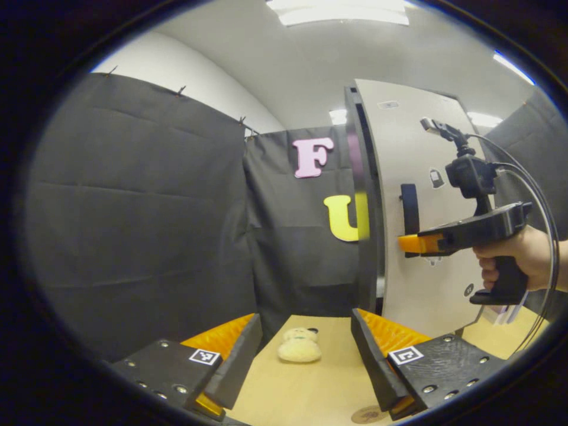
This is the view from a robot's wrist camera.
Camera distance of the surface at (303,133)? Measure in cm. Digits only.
134.4

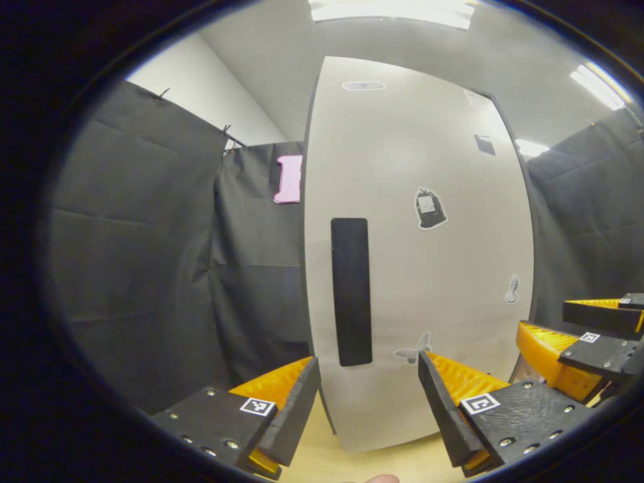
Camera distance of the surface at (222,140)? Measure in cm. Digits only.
109.7

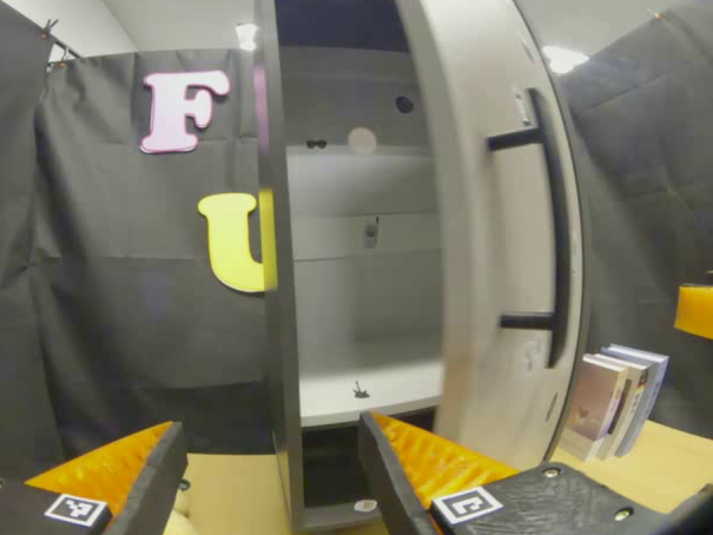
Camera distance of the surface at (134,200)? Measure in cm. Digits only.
85.7

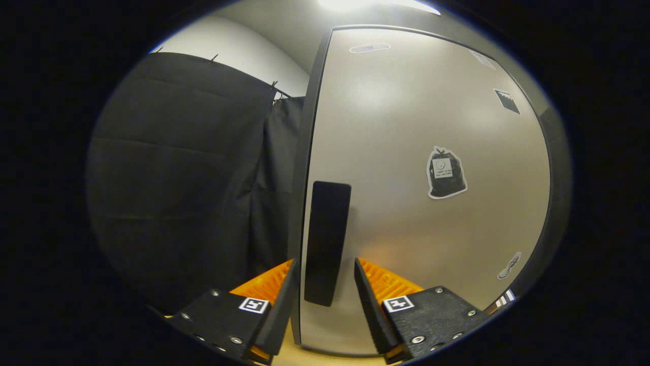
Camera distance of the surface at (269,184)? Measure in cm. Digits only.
87.8

